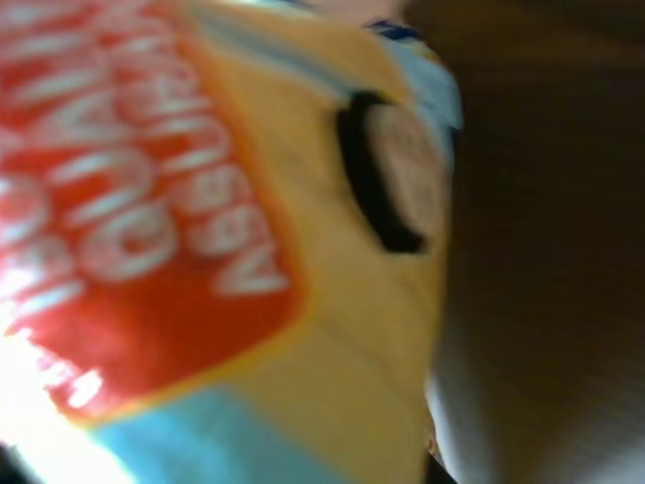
How far back from the lens is the spot at (x=534, y=215)? Tell me briefly. 119 mm or so.
Estimate, in the real 3D scene, the distance from the spot at (x=575, y=74) to the spot at (x=547, y=39). Tell me briefly. Approximately 11 mm.
please estimate depth for the spot at (x=575, y=157)
Tell me briefly. 108 mm.
What's the distance from my viewpoint to the spot at (x=636, y=347)? Tell me briefly. Somewhere near 112 mm.
